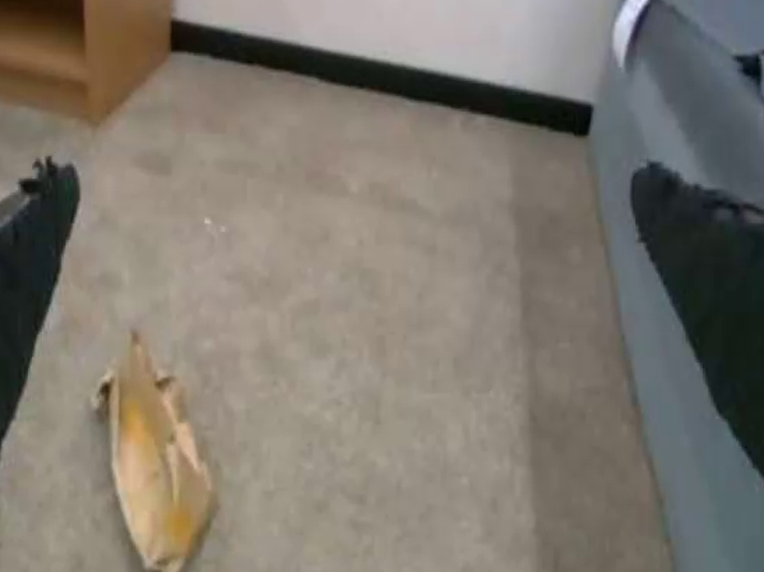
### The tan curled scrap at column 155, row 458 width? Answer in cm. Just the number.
7.6

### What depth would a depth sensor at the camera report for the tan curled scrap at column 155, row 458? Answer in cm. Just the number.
58.5

